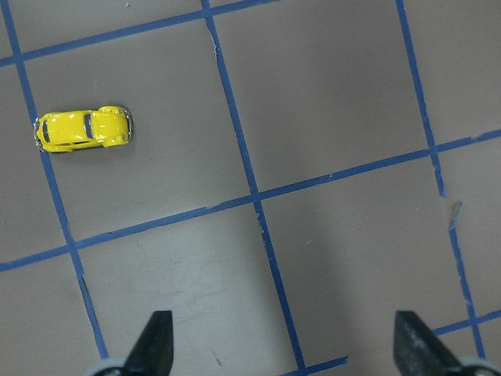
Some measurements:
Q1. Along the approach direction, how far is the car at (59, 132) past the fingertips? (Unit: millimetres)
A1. 276 millimeters.

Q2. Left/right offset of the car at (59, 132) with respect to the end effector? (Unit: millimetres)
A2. Left: 239 millimeters.

